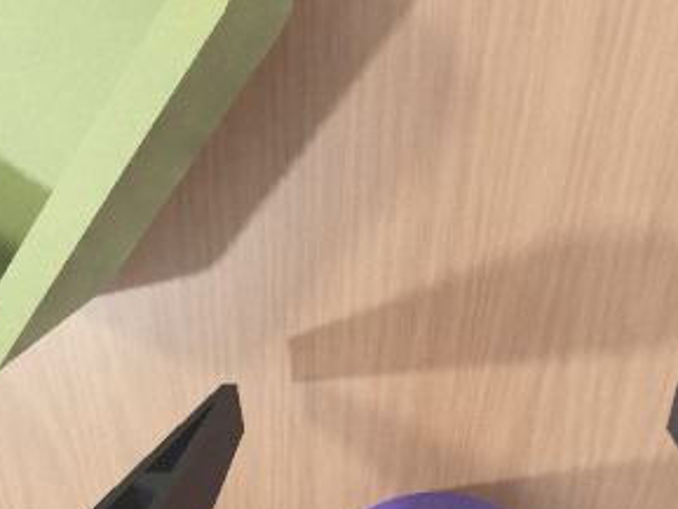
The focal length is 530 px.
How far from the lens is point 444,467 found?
138mm

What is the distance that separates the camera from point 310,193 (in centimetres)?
11.7

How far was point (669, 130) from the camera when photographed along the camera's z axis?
0.340ft

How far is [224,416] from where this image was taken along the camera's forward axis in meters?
0.108

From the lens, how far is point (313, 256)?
12.2 cm

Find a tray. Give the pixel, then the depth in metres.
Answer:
(10,76), 0.113 metres

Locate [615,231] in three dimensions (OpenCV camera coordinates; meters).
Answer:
(0.062, -0.005, 0.112)

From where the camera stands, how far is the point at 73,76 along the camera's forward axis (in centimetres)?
11.2

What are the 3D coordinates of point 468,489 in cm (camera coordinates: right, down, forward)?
(3.6, 6.6, 13.9)

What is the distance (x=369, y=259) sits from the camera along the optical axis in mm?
120

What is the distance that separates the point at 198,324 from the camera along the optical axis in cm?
13.0
